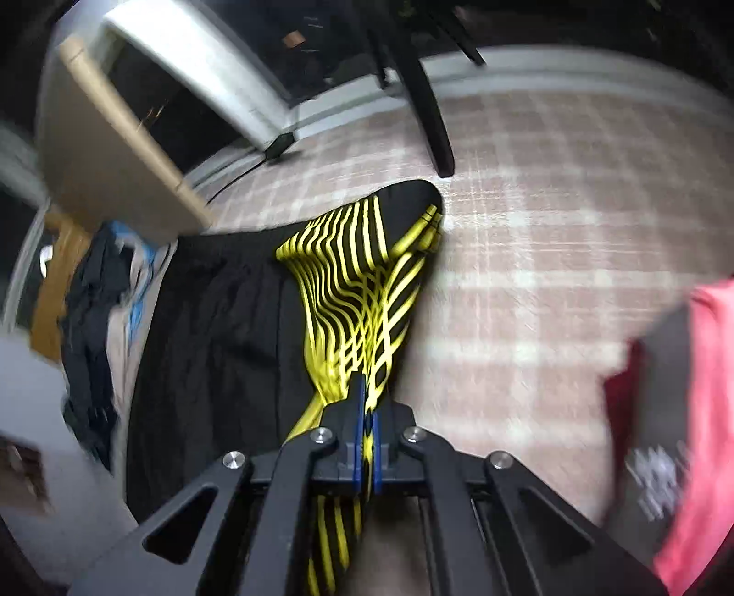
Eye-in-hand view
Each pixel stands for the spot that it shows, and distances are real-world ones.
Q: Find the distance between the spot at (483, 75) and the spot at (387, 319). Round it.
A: That's roughly 29 cm.
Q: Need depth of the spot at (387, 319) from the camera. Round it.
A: Roughly 12 cm.
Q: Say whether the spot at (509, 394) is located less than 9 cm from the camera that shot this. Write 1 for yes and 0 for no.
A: 0
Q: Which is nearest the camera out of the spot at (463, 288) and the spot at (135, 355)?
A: The spot at (463, 288).
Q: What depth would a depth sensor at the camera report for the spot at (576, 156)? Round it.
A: I'd say 14 cm.
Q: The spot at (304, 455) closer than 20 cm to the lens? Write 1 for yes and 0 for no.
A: 1
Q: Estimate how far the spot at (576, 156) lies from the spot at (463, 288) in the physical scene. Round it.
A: Roughly 14 cm in a straight line.
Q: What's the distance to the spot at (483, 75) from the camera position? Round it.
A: It's 21 cm away.
